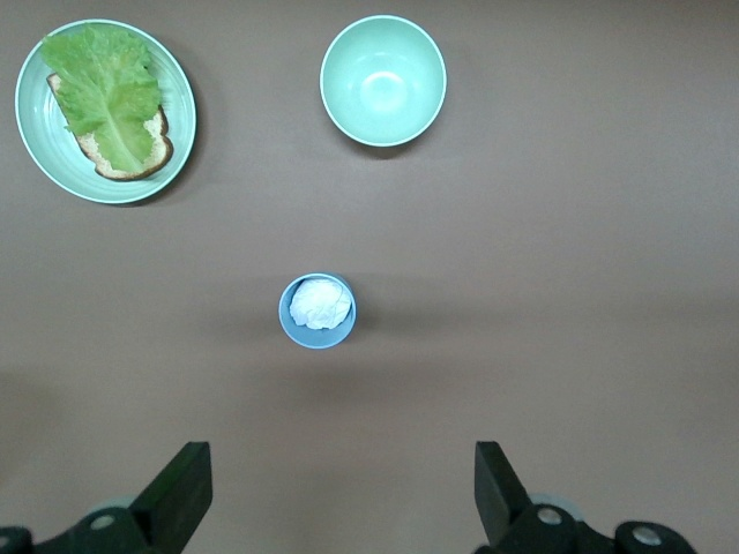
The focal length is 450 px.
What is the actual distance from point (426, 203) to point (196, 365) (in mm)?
356

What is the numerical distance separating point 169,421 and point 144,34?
1.531 ft

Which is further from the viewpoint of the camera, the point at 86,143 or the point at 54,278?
the point at 54,278

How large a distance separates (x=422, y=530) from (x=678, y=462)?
362mm

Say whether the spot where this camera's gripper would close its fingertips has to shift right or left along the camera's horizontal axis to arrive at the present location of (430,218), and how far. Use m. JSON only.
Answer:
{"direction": "right", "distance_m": 0.080}

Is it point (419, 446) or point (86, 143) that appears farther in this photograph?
point (419, 446)

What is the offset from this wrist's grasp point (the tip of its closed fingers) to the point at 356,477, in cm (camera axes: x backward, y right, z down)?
(-43.4, -1.2, 20.0)

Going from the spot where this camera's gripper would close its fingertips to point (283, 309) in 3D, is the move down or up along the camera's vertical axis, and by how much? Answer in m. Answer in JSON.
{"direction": "up", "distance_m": 0.031}

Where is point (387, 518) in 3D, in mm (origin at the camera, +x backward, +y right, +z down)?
(-608, 20, 324)

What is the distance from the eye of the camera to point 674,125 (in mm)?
540

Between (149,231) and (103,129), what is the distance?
4.81 inches

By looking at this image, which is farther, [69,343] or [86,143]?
[69,343]

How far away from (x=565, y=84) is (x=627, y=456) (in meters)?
0.492

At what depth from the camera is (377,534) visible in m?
0.611

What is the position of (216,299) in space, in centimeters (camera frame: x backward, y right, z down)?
(-56.0, -19.6, 2.2)

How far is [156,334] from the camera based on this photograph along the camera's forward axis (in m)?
0.565

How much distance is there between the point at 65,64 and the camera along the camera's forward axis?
48.4 cm

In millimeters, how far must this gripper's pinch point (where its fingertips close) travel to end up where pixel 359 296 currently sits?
402

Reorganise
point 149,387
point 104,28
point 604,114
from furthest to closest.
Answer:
point 149,387
point 604,114
point 104,28

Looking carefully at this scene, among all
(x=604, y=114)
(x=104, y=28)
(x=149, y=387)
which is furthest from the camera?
(x=149, y=387)

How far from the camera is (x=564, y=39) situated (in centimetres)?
52.4

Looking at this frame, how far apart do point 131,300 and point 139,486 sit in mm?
253

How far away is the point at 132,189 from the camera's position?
529mm

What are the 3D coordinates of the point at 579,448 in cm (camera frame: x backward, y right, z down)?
(-59.9, 27.7, 22.4)

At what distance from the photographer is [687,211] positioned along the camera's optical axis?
55.6cm

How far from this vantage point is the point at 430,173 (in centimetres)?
54.3

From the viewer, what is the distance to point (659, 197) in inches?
21.76
